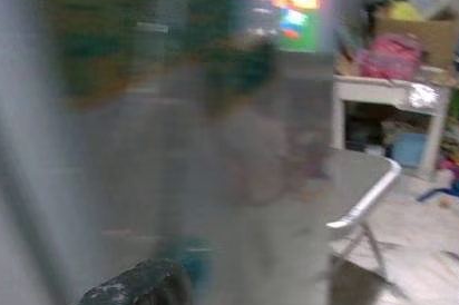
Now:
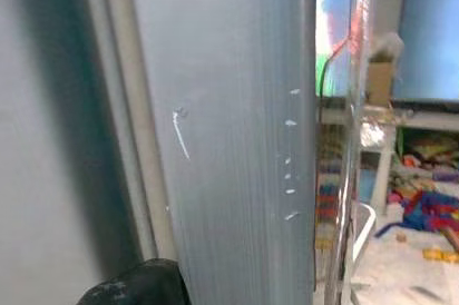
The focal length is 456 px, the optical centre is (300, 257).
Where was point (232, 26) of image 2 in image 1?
out of view
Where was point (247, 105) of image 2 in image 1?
out of view
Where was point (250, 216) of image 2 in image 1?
out of view
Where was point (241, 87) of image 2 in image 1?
out of view
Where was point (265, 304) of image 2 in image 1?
[14, 117]
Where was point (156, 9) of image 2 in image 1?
out of view
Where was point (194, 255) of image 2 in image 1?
out of view
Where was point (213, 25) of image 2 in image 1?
out of view
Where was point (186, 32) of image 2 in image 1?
out of view
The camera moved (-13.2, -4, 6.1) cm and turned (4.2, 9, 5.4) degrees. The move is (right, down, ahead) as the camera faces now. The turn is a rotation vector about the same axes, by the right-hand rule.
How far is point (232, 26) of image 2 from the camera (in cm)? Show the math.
In image 1: out of view, so can't triangulate
Depth by eye ≈ 6.9 cm
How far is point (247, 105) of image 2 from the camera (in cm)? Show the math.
In image 1: out of view, so can't triangulate
Depth by eye ≈ 7.5 cm
